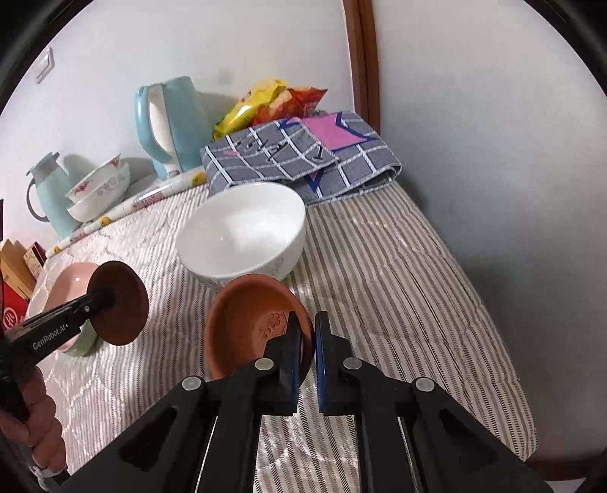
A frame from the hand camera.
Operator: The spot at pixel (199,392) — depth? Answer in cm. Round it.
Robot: 6 centimetres
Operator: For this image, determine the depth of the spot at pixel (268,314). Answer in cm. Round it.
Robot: 14 centimetres
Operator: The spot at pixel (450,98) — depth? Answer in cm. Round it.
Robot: 25 centimetres
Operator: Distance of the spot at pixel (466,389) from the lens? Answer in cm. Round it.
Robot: 13 centimetres
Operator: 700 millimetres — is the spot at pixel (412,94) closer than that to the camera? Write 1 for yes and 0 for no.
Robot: 1
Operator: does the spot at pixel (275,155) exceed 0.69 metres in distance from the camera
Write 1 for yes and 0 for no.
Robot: 0
